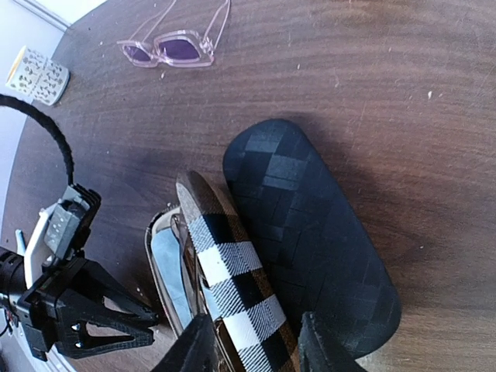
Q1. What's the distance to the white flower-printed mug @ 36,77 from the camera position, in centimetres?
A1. roughly 34.8 centimetres

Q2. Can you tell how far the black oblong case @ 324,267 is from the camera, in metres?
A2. roughly 0.128 metres

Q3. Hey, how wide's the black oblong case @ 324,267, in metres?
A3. roughly 0.057 metres

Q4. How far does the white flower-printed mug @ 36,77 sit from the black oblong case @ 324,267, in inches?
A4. roughly 21.6 inches

